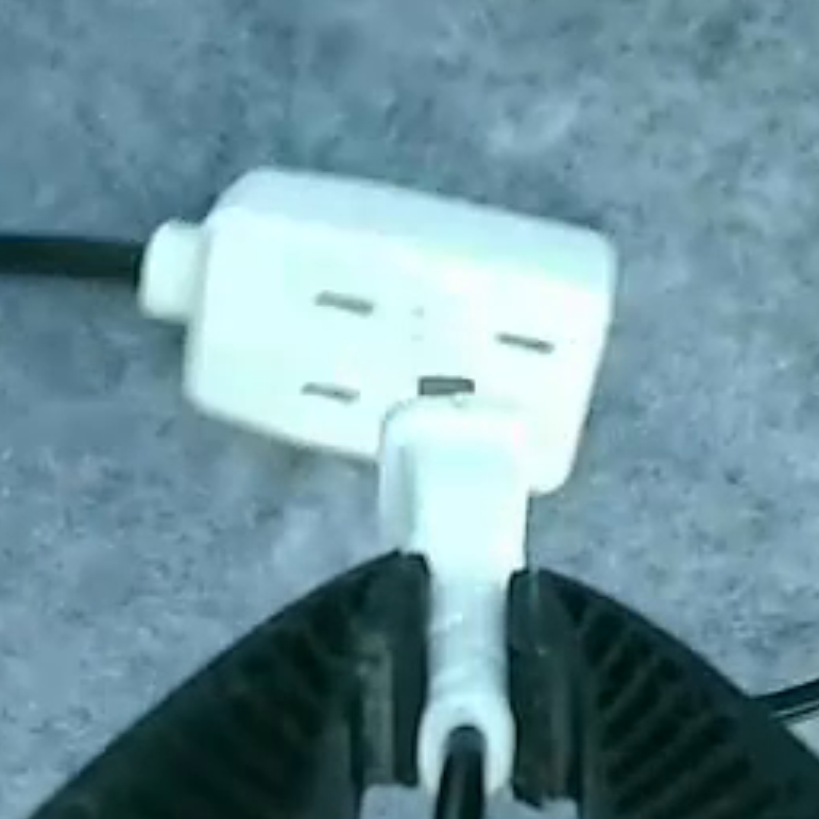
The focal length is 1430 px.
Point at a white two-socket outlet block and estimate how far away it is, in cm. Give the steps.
Pixel: (336, 297)
Opposite edges: (144, 275), (598, 366)
Apparent size = sqrt((598 - 144)^2 + (366 - 275)^2) = 463 px
Actual size ≈ 5.7 cm
Distance = focal length * actual size / apparent size = 1430 * 5.7 / 463 = 17.6 cm
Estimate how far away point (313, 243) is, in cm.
16.9
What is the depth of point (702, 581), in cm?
20.7
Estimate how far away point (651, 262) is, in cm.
18.8
